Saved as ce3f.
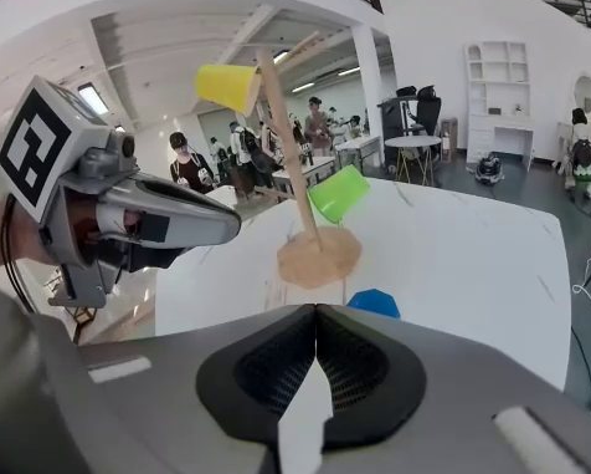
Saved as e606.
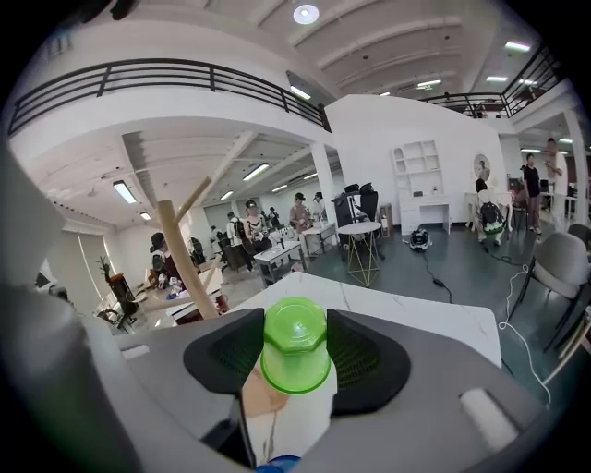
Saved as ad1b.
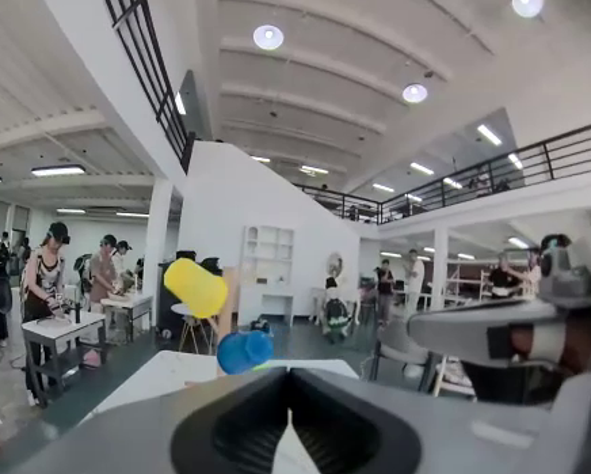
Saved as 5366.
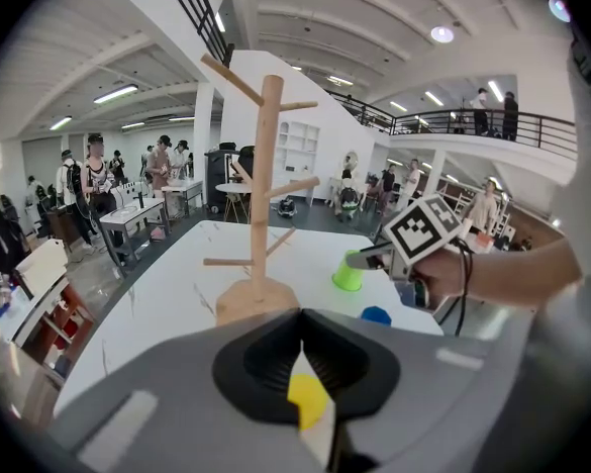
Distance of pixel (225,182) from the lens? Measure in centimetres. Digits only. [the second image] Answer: 416.0
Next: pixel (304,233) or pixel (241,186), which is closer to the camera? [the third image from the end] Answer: pixel (304,233)
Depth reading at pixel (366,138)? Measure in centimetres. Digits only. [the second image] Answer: 267.5
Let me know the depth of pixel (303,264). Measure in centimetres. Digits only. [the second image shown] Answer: 235.9
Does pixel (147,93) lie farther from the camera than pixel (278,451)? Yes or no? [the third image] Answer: Yes
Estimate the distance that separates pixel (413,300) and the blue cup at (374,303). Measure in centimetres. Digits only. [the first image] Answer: 11.0
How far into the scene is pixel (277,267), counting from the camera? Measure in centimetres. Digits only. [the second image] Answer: 219.7
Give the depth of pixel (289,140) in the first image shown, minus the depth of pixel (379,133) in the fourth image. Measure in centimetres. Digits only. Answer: -420.4
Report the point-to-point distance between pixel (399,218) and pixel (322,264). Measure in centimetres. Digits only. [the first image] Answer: 20.8
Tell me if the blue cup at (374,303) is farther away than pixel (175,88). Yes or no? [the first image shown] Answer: No
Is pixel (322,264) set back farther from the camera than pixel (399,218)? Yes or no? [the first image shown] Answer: No
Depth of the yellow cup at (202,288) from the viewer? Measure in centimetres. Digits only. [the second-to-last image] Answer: 26.4
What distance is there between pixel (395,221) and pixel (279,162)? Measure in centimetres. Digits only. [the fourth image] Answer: 362.9
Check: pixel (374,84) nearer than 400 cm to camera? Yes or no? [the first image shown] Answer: Yes
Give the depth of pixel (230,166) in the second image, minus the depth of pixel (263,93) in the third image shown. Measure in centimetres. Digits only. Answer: -214.2
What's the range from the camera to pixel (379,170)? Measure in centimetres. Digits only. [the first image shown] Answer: 273.9
